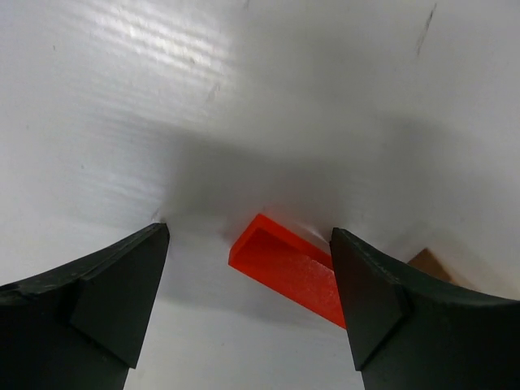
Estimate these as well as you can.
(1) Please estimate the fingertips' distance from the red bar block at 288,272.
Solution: 2.7 cm
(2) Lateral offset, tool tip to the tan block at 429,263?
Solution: 8.9 cm to the right
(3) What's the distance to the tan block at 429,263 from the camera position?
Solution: 15.5 cm
